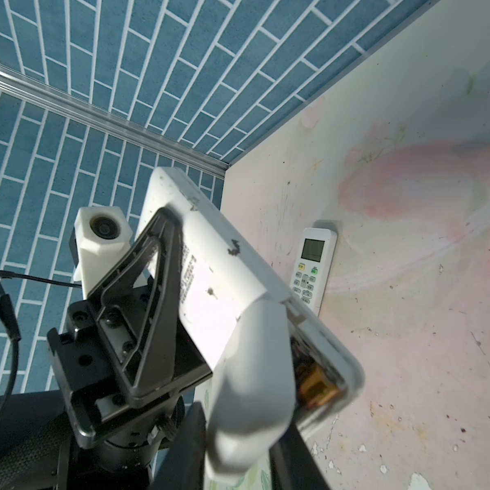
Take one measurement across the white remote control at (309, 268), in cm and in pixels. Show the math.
Real span ~ 4.8 cm
Edge pixels: (295, 265), (328, 273)
Span in pixels = sqrt((328 - 295)**2 + (273 - 265)**2) = 34 px
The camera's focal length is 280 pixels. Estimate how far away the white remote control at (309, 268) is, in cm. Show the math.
Distance = focal length * real span / span in pixels = 280 * 4.8 / 34 = 39.5 cm
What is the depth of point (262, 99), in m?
0.534
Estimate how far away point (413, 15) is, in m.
0.348
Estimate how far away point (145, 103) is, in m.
0.587
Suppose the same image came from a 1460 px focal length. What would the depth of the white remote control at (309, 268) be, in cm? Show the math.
Distance = focal length * real span / span in pixels = 1460 * 4.8 / 34 = 206.1 cm
